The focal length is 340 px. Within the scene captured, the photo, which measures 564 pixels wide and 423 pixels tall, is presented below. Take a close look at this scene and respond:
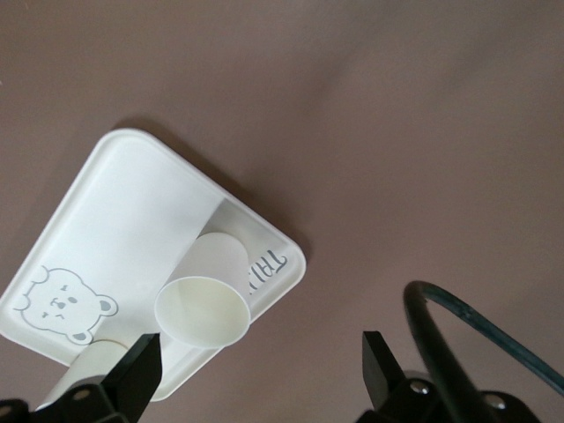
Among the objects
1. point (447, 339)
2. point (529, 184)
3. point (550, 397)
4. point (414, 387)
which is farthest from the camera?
point (550, 397)

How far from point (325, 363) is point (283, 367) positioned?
5.2 cm

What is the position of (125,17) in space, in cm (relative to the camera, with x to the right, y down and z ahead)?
(-11.5, -14.2, 24.5)

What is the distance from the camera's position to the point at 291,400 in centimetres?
44.7

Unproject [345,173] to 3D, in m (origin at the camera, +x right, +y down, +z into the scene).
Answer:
(0.054, -0.035, 0.300)

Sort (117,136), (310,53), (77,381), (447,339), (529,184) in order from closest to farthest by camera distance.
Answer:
(310,53), (117,136), (529,184), (77,381), (447,339)

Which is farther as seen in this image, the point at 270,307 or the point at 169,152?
the point at 270,307

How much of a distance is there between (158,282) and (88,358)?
12.6 cm

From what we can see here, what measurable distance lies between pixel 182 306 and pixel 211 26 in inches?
8.57

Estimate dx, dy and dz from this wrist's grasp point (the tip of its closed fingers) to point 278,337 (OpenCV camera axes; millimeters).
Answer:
(5, 85, 231)

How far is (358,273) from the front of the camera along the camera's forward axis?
35.1cm

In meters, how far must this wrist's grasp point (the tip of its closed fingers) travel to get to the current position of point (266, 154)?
0.169

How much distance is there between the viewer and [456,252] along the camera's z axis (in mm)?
337

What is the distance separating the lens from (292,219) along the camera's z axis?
12.67 inches

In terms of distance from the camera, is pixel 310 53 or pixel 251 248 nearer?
pixel 310 53

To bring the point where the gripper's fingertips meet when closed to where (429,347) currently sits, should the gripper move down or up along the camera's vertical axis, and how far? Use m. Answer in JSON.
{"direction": "up", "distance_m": 0.022}

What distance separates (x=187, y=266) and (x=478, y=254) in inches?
10.99

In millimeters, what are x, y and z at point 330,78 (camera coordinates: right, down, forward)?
(36, -104, 263)

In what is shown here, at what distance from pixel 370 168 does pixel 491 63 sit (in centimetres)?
11.9

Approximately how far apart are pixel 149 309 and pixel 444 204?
0.323 m

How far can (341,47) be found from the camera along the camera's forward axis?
25.3 centimetres

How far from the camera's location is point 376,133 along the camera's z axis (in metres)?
0.283

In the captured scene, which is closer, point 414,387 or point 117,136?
point 414,387

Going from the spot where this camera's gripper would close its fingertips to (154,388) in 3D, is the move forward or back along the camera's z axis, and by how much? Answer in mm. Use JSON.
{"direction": "back", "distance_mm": 22}

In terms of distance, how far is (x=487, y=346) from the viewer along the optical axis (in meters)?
0.398

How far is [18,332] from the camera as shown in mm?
385

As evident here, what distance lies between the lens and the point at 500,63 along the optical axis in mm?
256
